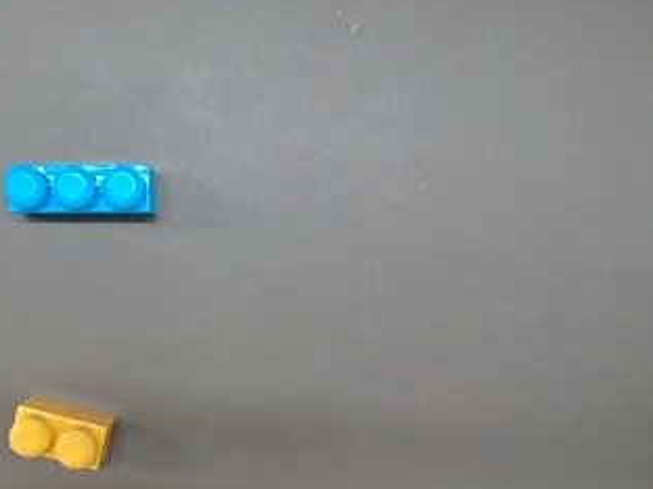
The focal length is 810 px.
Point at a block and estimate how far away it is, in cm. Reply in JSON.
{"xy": [38, 191], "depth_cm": 52.1}
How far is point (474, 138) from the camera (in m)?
0.562
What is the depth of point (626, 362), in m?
0.574
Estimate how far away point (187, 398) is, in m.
0.583
